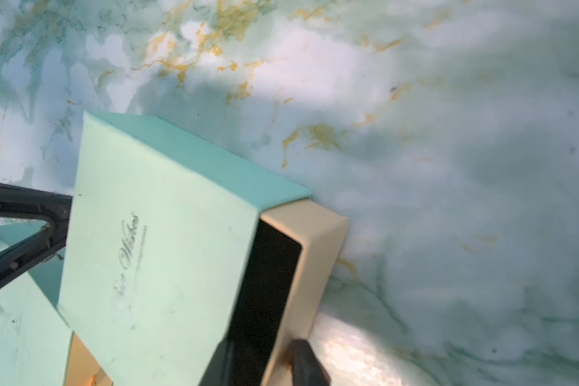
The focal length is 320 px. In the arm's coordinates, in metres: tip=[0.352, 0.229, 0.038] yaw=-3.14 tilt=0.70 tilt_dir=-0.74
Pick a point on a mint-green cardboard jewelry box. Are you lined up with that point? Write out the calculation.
Mint-green cardboard jewelry box: pixel (155, 244)
Where the gripper would land if lowered vertically: (255, 359)
Gap right in the image ≈ -0.036 m
Gap up in the image ≈ 0.029 m
Image right, in the arm's axes = (cos(yaw), sin(yaw)) = (cos(-3.14), sin(-3.14)) = (-1.000, -0.002)
Image up, in the arm's axes = (-sin(yaw), cos(yaw)) = (0.002, -1.000)
Move = gap right × image right + gap up × image up = -0.036 × (-1.000, -0.002) + 0.029 × (0.002, -1.000) = (0.036, -0.029) m
New position = tip + move = (0.352, 0.229) + (0.036, -0.029) = (0.388, 0.200) m
Distance to move = √(0.036² + (-0.029)²) = 0.046 m
Lined up (within 0.02 m)? 0.046 ≥ 0.02, so no
